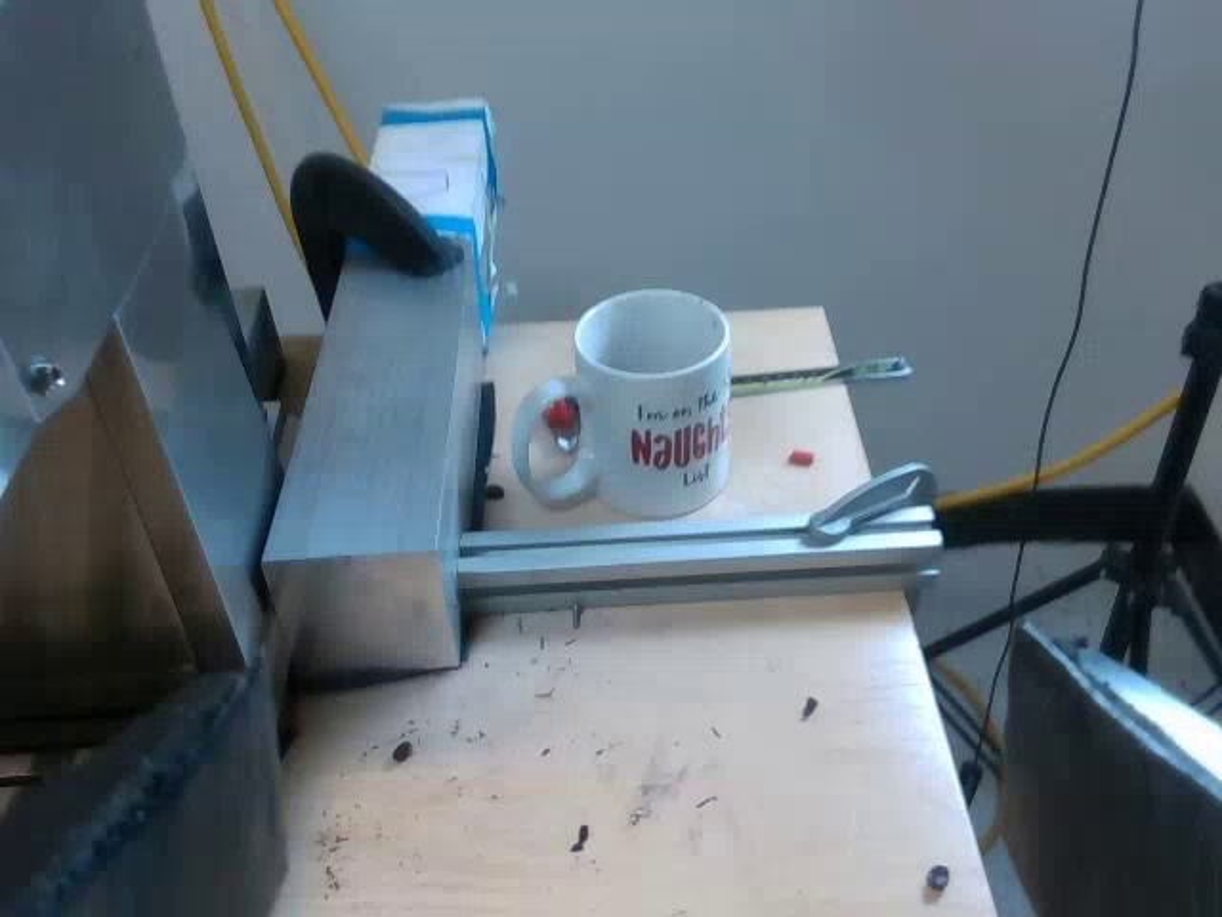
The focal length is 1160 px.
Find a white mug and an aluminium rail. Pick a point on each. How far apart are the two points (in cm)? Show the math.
White mug: pixel (661, 411), depth: about 59.7 cm
Aluminium rail: pixel (699, 547), depth: about 58.3 cm
Offset in the image plane: about 7.1 cm
Depth offset = 59.7 - 58.3 = 1.4 cm
Straight-line distance = sqrt(offset in the image plane^2 + depth offset^2) = sqrt(7.1^2 + 1.4^2) = 7.2 cm
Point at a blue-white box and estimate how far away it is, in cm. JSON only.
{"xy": [438, 163], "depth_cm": 81.0}
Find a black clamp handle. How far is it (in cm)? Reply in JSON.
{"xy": [373, 213], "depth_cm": 69.5}
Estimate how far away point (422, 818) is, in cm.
50.3
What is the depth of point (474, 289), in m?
0.737
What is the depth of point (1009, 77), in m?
1.206
